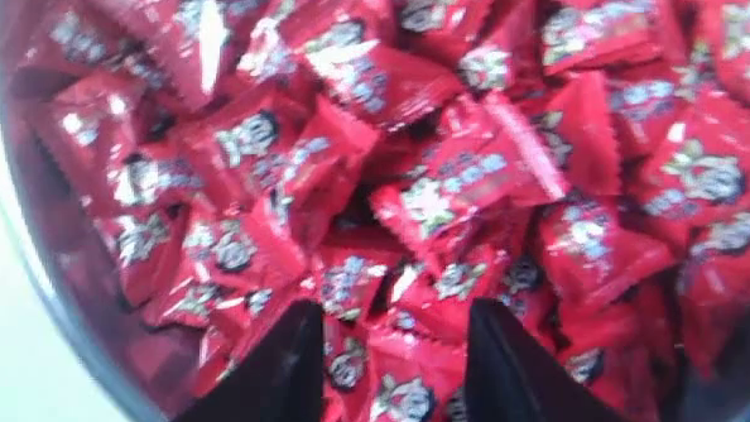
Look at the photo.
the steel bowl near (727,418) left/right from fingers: 6.8 centimeters to the right.
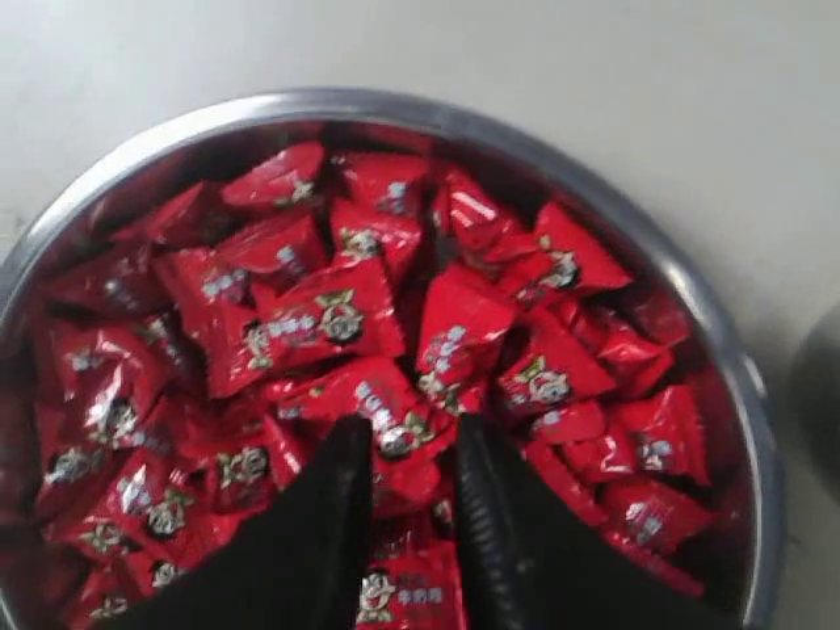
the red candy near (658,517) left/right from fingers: 7.0 centimeters to the right.
